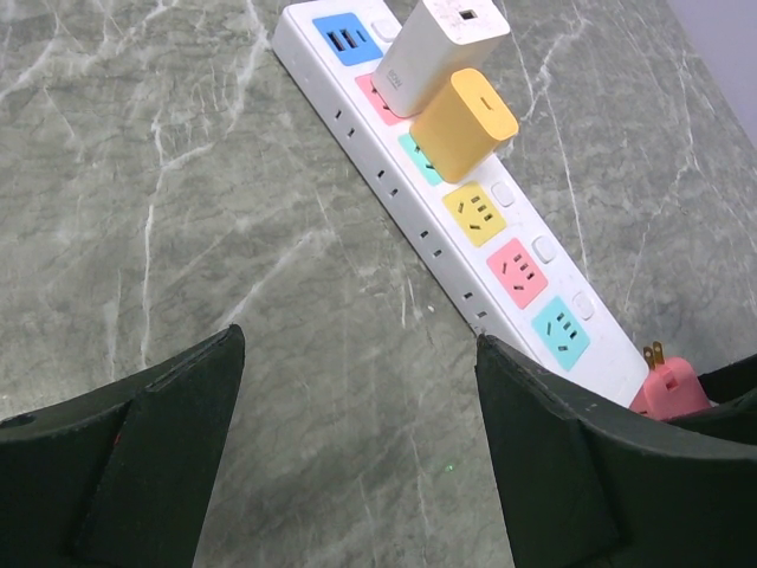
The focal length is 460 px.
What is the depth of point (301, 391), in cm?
21.4
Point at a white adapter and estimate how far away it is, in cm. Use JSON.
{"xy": [447, 36], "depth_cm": 21.7}
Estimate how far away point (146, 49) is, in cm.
24.1
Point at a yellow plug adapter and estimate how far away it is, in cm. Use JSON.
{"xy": [466, 121], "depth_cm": 23.3}
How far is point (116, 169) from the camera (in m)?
0.212
